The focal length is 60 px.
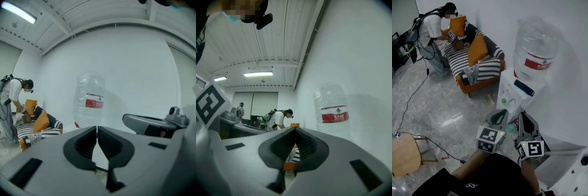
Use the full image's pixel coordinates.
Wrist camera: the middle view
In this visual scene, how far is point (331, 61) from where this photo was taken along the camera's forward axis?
1.910 feet

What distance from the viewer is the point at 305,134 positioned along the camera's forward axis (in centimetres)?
7.8

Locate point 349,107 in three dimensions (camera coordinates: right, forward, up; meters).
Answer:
(0.478, 0.371, -0.079)

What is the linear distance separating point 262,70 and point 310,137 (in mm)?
2803

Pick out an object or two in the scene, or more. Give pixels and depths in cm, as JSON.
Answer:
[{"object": "bottle", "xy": [333, 110], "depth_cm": 30.9}]

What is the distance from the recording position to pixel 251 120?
8.607 ft

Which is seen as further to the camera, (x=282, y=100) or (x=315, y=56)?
(x=282, y=100)

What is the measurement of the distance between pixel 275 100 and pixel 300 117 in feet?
6.33

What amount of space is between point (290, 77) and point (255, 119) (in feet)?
9.34

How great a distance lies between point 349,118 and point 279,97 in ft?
10.95

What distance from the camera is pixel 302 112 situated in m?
1.87

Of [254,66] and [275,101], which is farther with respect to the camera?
[275,101]

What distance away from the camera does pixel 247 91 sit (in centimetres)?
337.5

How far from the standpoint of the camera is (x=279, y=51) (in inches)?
57.97

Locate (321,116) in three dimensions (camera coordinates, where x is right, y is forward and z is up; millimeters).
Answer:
(187, 358, -126)

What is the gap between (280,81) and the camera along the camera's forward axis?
3.14m

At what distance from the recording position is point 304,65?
1785mm

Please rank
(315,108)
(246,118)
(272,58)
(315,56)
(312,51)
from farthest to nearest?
(246,118), (272,58), (312,51), (315,56), (315,108)
